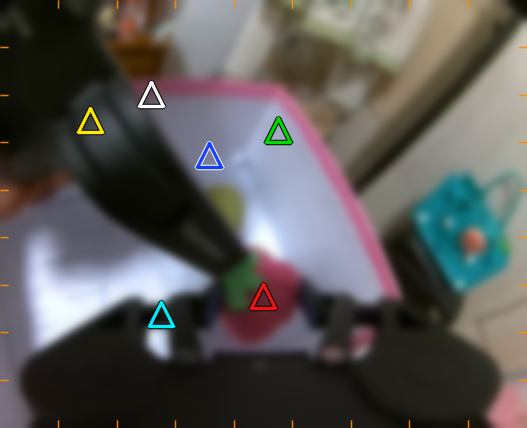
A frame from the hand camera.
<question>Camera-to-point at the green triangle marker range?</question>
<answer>It's about 20.9 centimeters away.</answer>
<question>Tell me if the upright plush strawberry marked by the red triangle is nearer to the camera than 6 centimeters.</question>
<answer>no</answer>
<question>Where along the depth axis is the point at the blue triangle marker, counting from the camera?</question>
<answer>Somewhere near 24.2 centimeters.</answer>
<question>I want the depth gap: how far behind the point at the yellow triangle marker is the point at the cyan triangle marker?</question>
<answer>4.4 centimeters, approximately.</answer>
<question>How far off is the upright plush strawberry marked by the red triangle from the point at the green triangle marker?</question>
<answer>Approximately 14.8 centimeters.</answer>
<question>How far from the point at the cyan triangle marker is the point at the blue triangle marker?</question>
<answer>Just about 19.0 centimeters.</answer>
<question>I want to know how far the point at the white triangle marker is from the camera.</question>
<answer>About 14.6 centimeters from the camera.</answer>
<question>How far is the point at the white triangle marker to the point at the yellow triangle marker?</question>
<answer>13.2 centimeters</answer>
